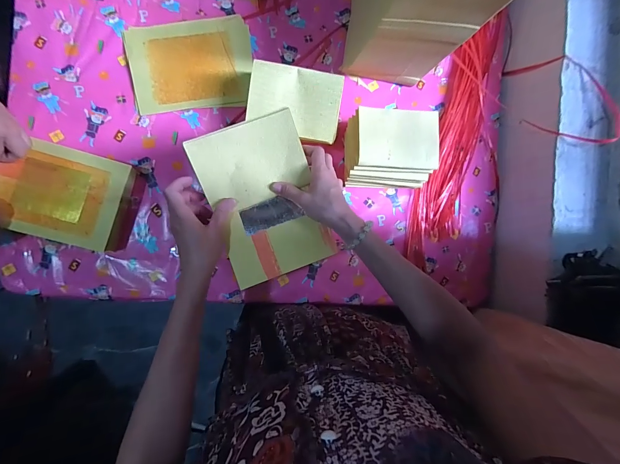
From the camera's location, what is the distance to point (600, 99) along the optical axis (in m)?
0.567

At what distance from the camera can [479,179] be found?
678 mm

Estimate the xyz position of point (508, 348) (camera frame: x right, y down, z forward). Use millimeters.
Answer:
(345, 203, 525)

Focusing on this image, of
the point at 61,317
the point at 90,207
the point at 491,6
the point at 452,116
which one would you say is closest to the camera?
the point at 491,6

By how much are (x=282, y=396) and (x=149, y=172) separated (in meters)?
0.491

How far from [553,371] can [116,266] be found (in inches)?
29.70

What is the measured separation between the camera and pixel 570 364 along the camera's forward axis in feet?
1.416

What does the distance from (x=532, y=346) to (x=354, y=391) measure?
38.9 cm

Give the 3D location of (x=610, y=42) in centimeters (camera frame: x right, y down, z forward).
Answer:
(58.6, -36.9, 59.0)

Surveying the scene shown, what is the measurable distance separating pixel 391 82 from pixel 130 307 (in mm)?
1530

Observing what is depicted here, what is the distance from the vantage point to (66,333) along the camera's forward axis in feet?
4.250

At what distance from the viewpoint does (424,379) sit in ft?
1.386

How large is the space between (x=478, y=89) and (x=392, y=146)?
10.98 inches

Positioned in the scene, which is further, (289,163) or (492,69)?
(492,69)

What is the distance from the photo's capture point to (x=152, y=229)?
584 mm

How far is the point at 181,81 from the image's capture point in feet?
1.941

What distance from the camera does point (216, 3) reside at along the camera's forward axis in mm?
600

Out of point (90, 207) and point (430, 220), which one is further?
point (430, 220)

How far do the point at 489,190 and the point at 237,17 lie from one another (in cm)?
64.9

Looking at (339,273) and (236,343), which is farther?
(339,273)

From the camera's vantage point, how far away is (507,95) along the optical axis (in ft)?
2.225

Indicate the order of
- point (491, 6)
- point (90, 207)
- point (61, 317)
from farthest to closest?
1. point (61, 317)
2. point (90, 207)
3. point (491, 6)

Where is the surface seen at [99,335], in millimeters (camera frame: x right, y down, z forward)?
(-968, 478, 1389)
